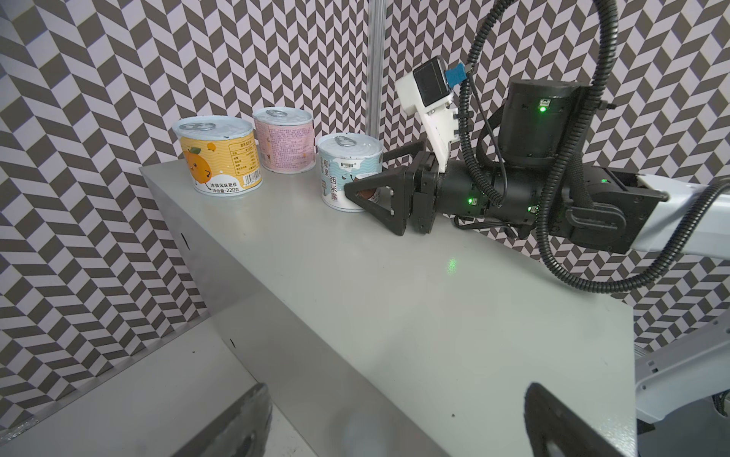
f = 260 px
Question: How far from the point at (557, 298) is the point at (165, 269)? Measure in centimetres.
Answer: approx. 66.7 centimetres

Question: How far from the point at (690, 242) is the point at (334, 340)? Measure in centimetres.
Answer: approx. 30.6 centimetres

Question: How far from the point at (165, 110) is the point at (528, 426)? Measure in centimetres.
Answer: approx. 61.8 centimetres

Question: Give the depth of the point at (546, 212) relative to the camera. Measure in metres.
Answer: approx. 0.228 metres

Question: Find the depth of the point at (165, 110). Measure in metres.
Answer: approx. 0.432 metres

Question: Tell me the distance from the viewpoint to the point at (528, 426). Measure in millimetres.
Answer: approx. 84 millimetres

